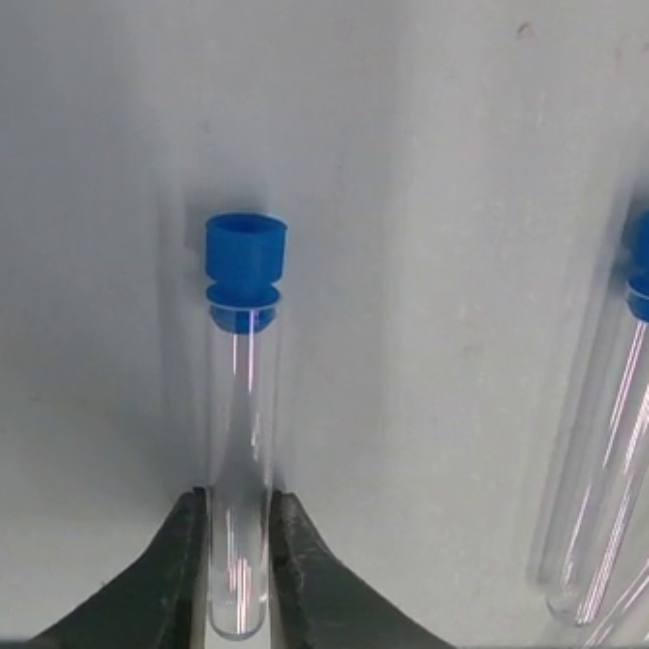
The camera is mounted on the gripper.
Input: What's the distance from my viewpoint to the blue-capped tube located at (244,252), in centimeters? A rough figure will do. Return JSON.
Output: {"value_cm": 11}
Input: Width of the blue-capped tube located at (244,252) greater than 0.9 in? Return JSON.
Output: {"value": false}
